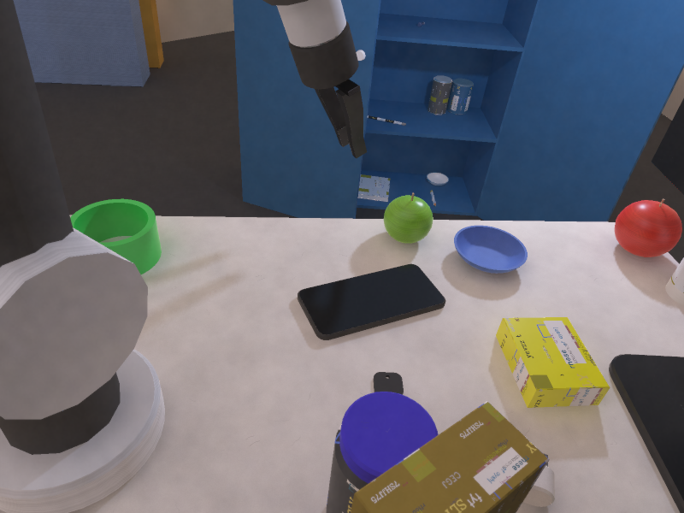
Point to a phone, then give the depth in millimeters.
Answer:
(368,301), 553 millimeters

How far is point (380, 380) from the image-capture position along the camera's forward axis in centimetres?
47.8

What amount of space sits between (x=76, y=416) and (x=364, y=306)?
0.289m

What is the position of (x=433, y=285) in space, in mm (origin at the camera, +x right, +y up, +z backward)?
(104, -34, -581)

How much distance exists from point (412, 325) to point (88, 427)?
31.4 cm

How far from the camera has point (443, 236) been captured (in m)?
0.672

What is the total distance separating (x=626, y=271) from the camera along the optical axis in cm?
64.5

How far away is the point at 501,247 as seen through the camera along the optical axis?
2.140 feet

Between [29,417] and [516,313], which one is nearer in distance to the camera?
[29,417]

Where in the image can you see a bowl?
(490, 249)

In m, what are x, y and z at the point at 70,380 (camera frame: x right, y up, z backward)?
(-0.166, -0.075, -0.311)

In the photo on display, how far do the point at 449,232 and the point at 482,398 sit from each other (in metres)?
0.261

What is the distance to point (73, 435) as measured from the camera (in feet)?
1.192

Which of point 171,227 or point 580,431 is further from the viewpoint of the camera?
point 171,227

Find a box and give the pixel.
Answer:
(551, 362)

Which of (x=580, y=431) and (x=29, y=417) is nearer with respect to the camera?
(x=29, y=417)

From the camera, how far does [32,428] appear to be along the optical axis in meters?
0.344

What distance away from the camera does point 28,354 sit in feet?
0.912

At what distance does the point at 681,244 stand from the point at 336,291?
5.932 ft

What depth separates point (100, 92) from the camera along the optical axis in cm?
250.4
